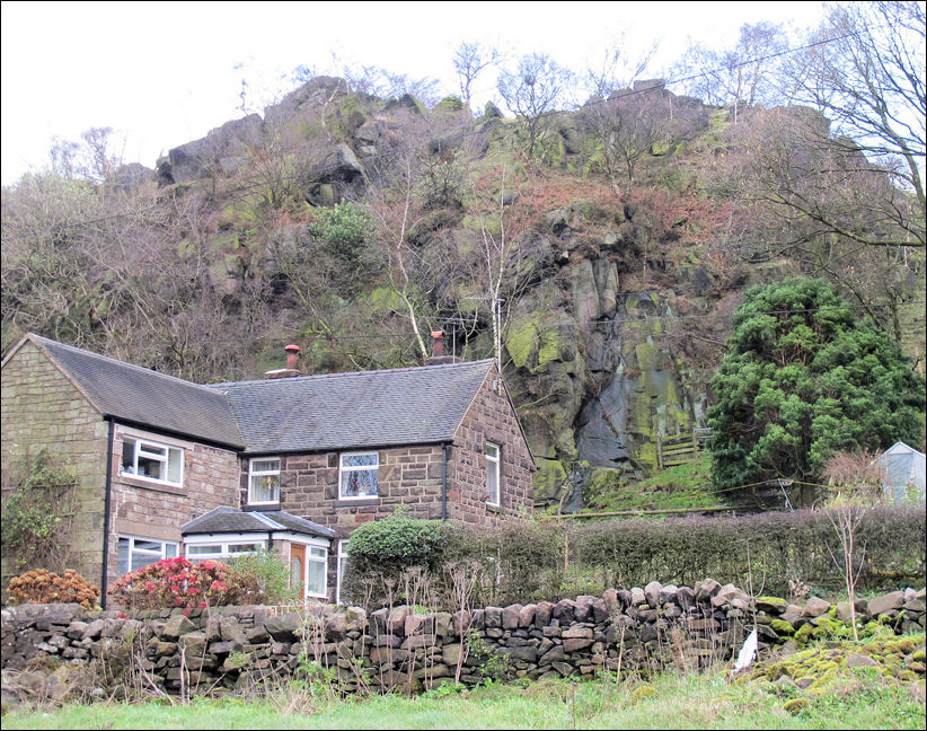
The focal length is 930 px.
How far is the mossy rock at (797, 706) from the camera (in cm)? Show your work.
Edges: (786, 711), (807, 699)
True size ≈ 26.0 cm
Size in pixels = √((807 − 786)² + (711 − 699)²) = 24 px
Distance = focal length × true size / size in pixels = 930 × 26.0 / 24 = 1007.5 cm
